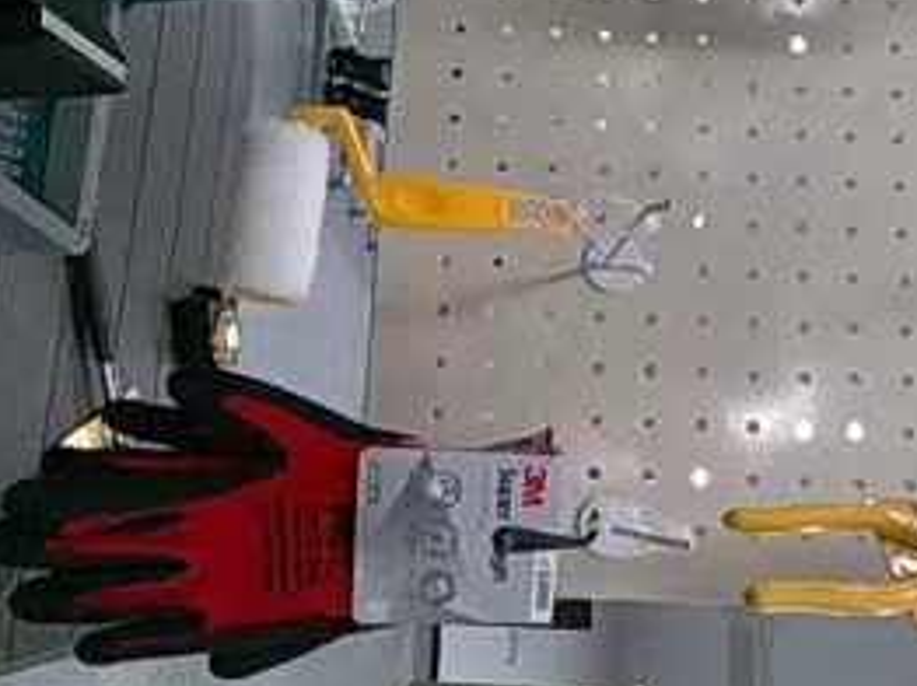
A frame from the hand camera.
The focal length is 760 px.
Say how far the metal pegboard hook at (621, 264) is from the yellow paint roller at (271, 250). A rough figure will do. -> About 192 mm
